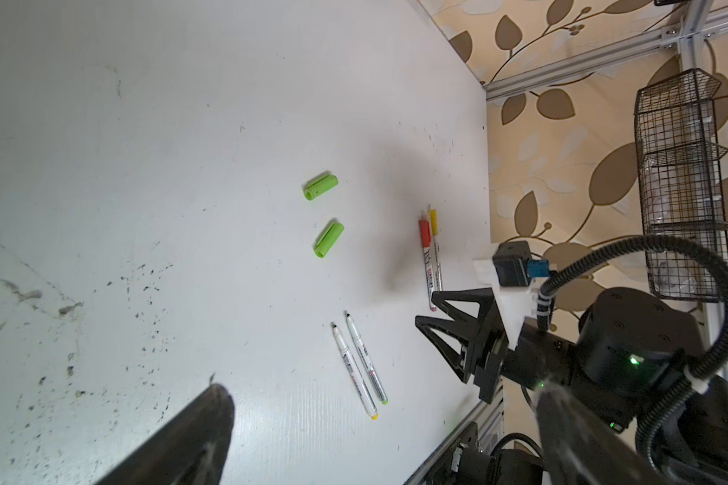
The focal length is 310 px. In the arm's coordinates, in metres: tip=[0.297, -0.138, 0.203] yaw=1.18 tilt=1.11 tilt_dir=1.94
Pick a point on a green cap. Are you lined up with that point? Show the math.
Green cap: at (323, 246)
Where the gripper would land if lowered straight down: (147, 344)
Offset right in the image: about 0.135 m
Offset up in the image: about 0.073 m
Image right, in the arm's axes = (cos(yaw), sin(yaw)) = (cos(1.18), sin(1.18)) = (0.381, 0.925)
Image up, in the arm's axes = (-sin(yaw), cos(yaw)) = (-0.925, 0.381)
Move = offset right * image right + offset up * image up = 0.135 * (0.381, 0.925) + 0.073 * (-0.925, 0.381) = (-0.016, 0.153) m
Goal = tip + move = (0.297, -0.138) + (-0.016, 0.153) = (0.281, 0.015) m
Distance to move = sqrt((-0.016)^2 + 0.153^2) = 0.154 m
Lined up (within 0.02 m)? 0.154 >= 0.02, so no
